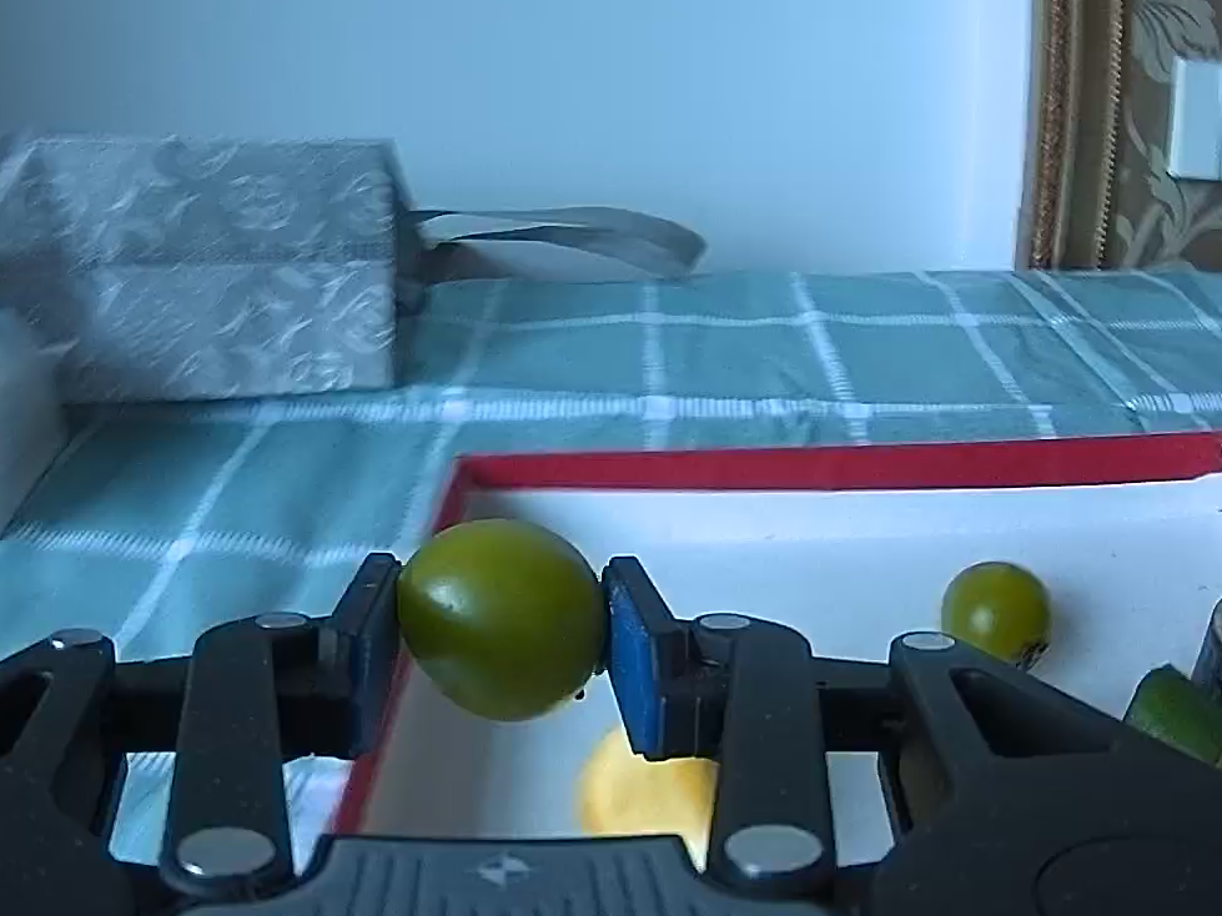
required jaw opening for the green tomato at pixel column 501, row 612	2.9 centimeters
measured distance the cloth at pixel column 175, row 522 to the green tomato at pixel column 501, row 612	26.3 centimeters
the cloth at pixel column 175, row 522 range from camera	35.5 centimeters
